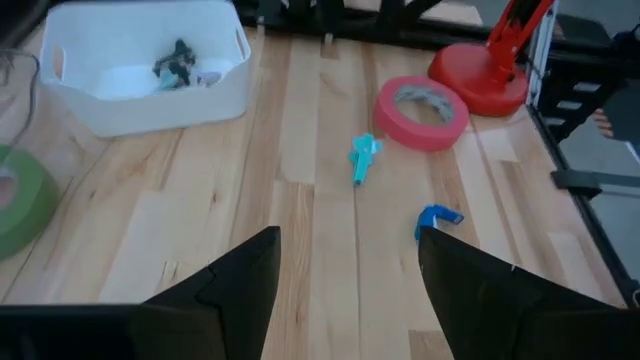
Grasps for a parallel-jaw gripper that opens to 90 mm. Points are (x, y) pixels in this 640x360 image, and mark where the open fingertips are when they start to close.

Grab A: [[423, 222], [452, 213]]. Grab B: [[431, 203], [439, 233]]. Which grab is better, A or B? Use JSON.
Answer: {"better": "B", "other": "too_narrow"}

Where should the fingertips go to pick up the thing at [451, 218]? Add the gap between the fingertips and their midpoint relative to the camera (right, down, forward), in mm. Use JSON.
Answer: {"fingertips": [[433, 202], [444, 233]], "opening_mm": 38, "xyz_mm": [125, 37, 347]}

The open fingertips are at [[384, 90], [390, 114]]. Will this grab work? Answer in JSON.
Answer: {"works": false, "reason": "too_narrow"}

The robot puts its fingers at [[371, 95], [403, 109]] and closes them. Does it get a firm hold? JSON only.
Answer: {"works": true}

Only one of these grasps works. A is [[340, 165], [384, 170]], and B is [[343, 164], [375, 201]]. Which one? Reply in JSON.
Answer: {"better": "A", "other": "slips"}

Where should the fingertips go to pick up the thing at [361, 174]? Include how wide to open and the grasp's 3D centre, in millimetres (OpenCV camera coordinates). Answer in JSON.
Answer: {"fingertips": [[341, 163], [384, 167]], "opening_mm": 49, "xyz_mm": [46, -20, 364]}

